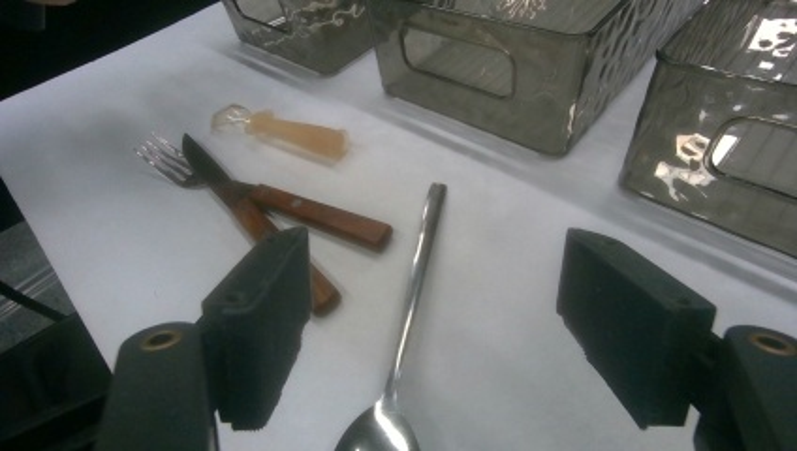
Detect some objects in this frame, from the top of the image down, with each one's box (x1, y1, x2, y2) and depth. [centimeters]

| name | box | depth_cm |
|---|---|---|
| gray plastic basket | [368, 0, 703, 156] | 21.4 |
| gray plastic basket | [622, 0, 797, 256] | 17.2 |
| gray plastic basket | [222, 0, 372, 75] | 32.2 |
| wooden handle fork | [248, 184, 393, 252] | 21.7 |

